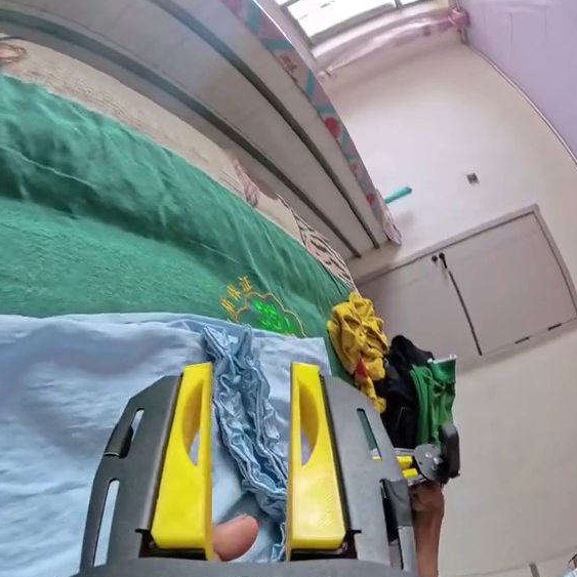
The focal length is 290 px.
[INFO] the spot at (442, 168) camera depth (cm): 336.7
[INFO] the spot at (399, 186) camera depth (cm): 357.4
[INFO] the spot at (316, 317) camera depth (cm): 93.5
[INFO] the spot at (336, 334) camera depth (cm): 95.8
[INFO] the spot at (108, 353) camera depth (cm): 24.3
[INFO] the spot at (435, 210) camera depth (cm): 337.9
